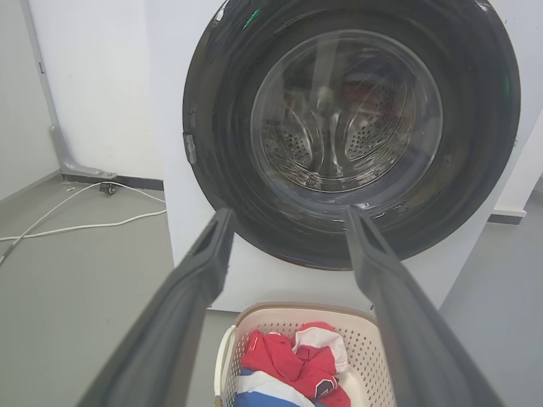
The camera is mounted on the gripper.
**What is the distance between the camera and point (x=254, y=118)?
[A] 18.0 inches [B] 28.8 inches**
A

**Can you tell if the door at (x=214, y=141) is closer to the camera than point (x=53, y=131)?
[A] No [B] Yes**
B

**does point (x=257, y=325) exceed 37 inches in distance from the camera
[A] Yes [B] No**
B

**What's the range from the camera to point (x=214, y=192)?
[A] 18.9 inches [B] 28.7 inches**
A

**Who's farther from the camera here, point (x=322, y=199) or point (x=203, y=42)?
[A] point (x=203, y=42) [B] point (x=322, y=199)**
B

